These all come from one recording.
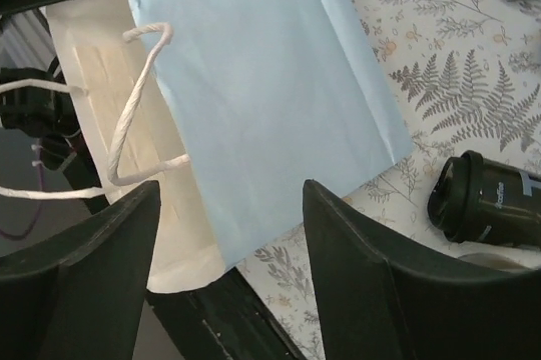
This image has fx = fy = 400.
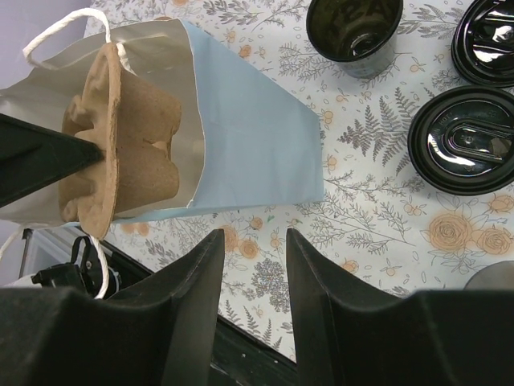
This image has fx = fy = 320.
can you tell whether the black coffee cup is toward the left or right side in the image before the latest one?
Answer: Right
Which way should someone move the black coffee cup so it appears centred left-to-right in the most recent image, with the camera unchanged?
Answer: Left
